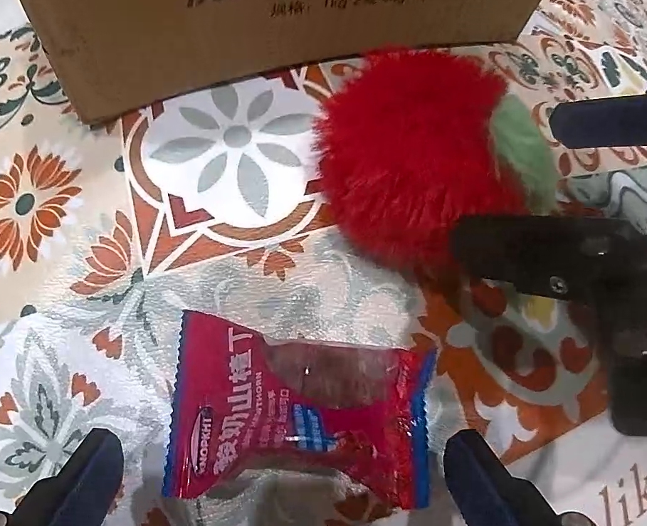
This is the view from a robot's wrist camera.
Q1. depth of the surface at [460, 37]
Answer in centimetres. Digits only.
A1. 20.0

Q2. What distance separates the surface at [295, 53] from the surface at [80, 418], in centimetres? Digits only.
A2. 16.8

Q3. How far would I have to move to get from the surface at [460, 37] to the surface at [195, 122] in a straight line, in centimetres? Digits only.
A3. 14.1

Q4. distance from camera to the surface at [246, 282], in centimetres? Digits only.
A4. 14.7

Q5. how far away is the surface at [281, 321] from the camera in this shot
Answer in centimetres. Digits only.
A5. 14.4

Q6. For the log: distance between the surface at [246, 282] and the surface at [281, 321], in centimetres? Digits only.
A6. 1.8

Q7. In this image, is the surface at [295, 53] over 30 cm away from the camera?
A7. Nope.

